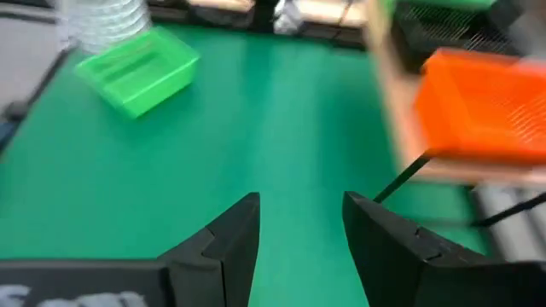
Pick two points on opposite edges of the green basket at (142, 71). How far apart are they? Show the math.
Physical span ~ 11.7 cm
Opposite edges: (123, 42), (161, 100)
Span in the image = sqrt((161 - 123)**2 + (100 - 42)**2) = 69 px
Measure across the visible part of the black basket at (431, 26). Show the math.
Physical span ~ 14.2 cm
Opposite edges: (393, 40), (492, 22)
Span in the image = sqrt((492 - 393)**2 + (40 - 22)**2) = 101 px
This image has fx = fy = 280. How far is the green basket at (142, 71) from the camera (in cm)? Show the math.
Depth = focal length * physical span / span in the image = 280 * 11.7 / 69 = 47.5 cm
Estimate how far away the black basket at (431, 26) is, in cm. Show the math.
Depth = focal length * physical span / span in the image = 280 * 14.2 / 101 = 39.4 cm
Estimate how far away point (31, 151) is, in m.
0.392
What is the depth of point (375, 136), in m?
0.499
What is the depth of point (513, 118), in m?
0.334
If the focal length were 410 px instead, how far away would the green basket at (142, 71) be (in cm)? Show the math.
Depth = focal length * physical span / span in the image = 410 * 11.7 / 69 = 69.5 cm
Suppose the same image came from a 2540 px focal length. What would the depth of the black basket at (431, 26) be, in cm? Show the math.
Depth = focal length * physical span / span in the image = 2540 * 14.2 / 101 = 357.1 cm
